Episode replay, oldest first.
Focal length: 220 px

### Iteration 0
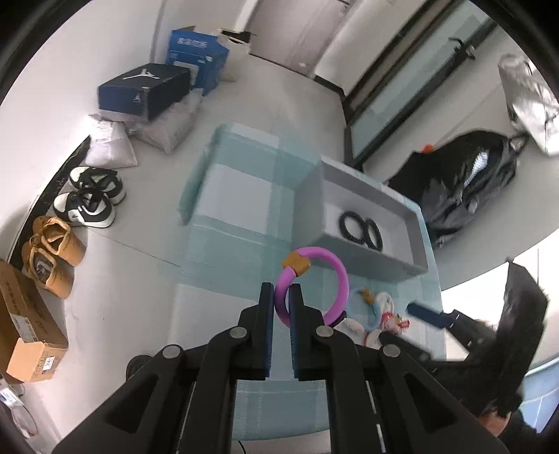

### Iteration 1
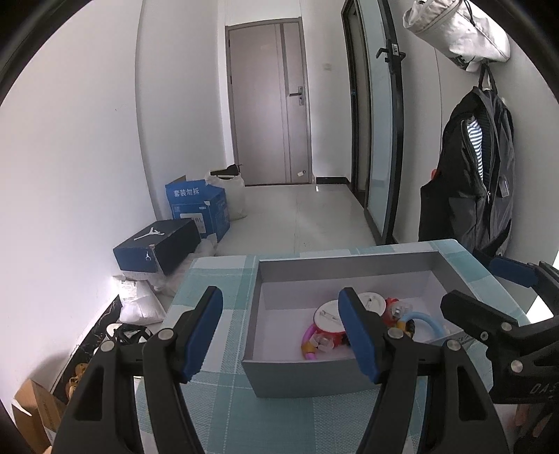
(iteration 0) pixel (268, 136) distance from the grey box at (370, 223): 202 millimeters
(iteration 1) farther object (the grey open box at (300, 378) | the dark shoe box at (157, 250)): the dark shoe box
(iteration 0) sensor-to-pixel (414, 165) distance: 542 millimeters
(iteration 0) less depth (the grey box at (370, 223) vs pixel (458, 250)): the grey box at (370, 223)
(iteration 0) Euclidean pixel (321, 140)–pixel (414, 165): 770 millimeters
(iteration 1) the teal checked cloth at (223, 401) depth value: 125 millimeters
